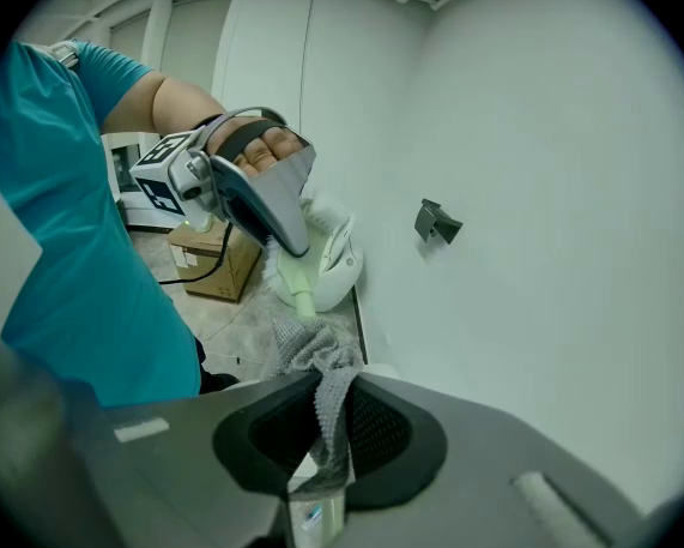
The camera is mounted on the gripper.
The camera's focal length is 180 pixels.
Of the two, the spot at <250, 158> and the spot at <460, 296>, the farther is the spot at <460, 296>.
Of the two, the spot at <443, 230> and the spot at <358, 130>, the farther is the spot at <358, 130>.
Of the two, the spot at <361, 138> and the spot at <488, 391>, the farther is the spot at <361, 138>.
